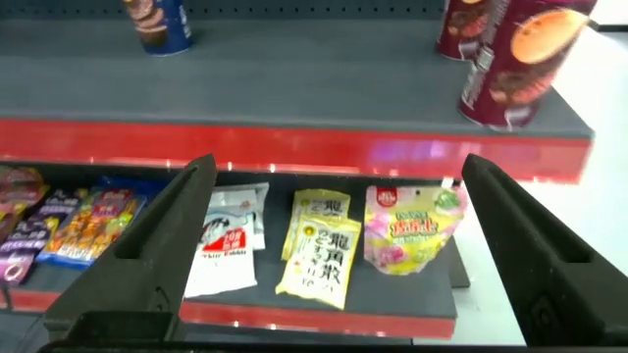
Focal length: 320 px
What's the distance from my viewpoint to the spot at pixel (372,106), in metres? 0.317
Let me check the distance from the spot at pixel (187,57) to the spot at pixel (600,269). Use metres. 0.456
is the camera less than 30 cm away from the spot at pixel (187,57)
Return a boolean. False
